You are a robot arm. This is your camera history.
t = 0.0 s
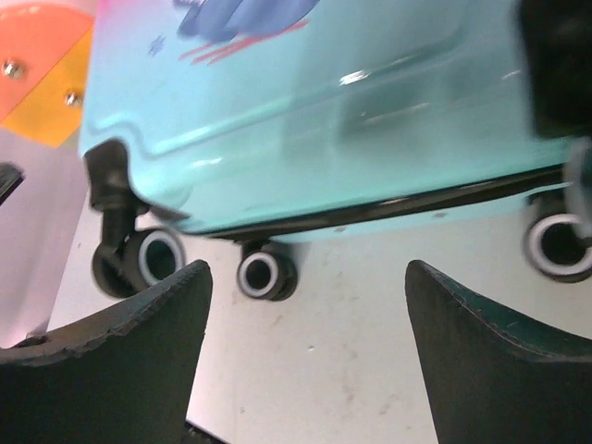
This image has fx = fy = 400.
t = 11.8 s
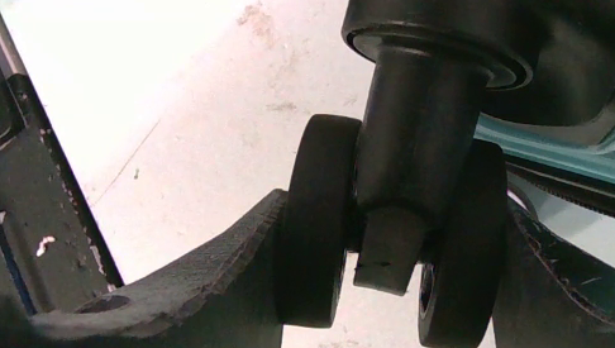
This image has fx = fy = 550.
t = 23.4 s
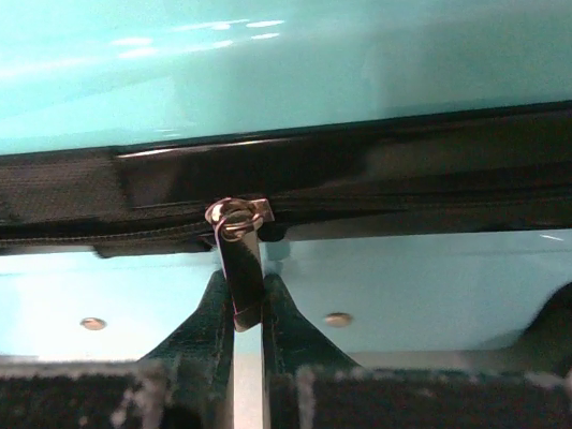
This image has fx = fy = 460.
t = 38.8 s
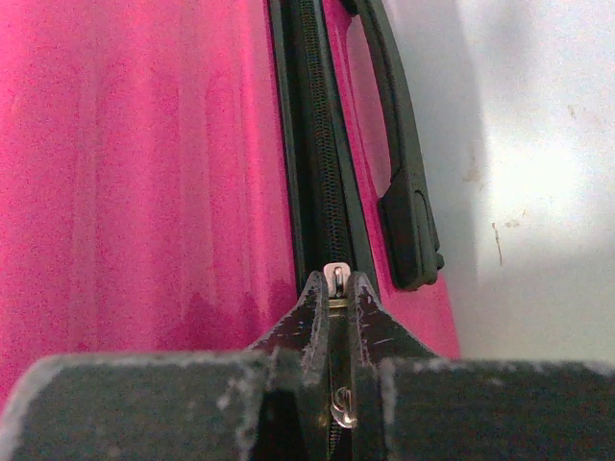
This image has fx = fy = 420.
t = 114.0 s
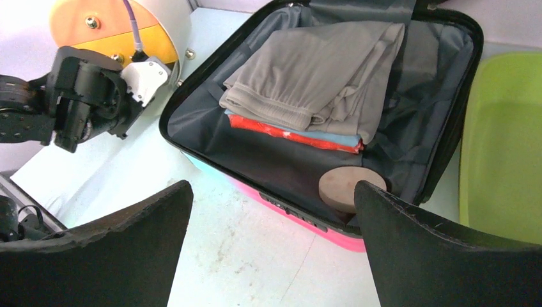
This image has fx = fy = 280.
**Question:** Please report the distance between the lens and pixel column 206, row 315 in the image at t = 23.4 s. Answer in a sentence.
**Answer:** The depth is 10.3 centimeters.

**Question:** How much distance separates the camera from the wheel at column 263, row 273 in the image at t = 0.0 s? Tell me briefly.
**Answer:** Depth: 43.8 centimeters.

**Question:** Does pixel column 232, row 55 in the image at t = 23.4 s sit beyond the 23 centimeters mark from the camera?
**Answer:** No.

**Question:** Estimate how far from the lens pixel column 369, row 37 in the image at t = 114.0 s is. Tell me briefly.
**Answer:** Approximately 45.8 centimeters.

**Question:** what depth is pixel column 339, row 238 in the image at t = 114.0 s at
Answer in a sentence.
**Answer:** It's roughly 34.0 centimeters from the lens.

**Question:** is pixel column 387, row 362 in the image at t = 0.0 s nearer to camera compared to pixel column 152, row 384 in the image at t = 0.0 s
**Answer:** No.

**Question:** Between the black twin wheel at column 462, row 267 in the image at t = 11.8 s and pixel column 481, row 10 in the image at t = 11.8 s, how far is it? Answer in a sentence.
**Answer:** I'd say 5.3 centimeters.

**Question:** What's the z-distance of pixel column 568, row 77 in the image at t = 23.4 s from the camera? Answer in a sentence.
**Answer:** Pixel column 568, row 77 in the image at t = 23.4 s sits about 12.0 centimeters away.

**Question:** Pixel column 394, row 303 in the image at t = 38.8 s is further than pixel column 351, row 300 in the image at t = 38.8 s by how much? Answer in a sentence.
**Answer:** My estimate is 6.4 centimeters.

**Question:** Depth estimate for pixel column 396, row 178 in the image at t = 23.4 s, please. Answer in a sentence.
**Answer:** I'd say 13.7 centimeters.

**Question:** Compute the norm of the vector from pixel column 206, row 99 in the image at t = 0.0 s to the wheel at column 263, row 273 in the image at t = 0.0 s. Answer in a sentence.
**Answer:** I'd say 23.2 centimeters.

